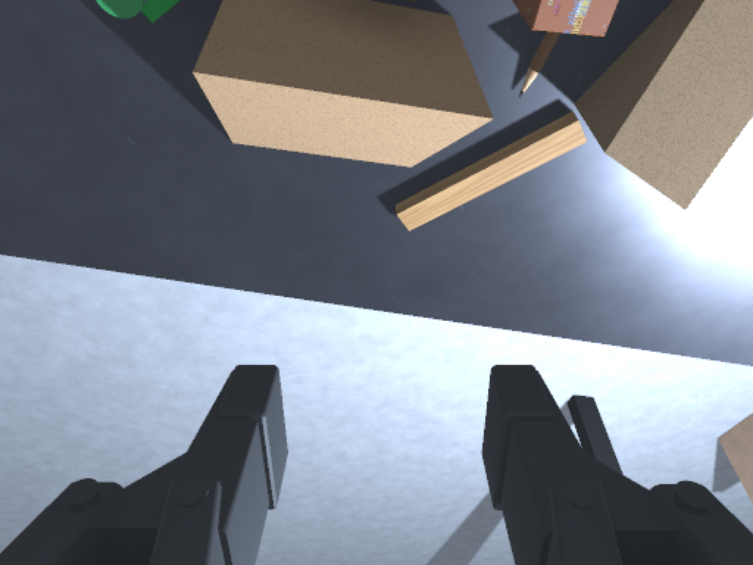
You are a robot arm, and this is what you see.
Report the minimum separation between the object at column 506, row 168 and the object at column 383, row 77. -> 2.6 centimeters.
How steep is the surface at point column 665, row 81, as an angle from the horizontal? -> 24°.
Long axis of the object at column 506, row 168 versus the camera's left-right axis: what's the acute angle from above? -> 32°.
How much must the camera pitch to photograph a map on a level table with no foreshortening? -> 45°.
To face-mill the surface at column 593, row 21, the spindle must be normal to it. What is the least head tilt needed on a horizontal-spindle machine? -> 90°.
